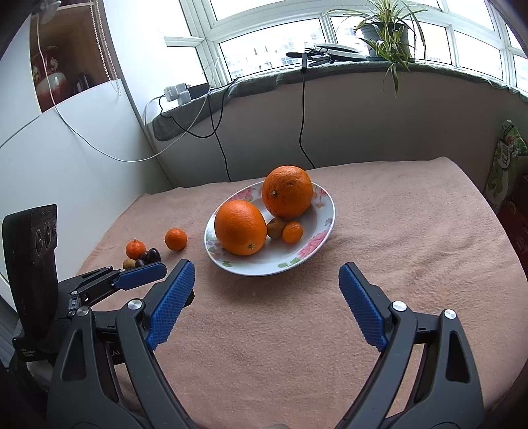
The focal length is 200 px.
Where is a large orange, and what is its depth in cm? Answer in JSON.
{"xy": [241, 231], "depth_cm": 22.3}
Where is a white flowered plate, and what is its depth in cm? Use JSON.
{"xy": [277, 256], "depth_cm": 23.6}
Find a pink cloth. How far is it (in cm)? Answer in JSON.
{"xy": [261, 352], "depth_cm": 15.6}
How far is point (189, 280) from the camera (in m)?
0.103
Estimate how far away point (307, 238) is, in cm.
24.1
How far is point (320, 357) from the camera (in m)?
0.138
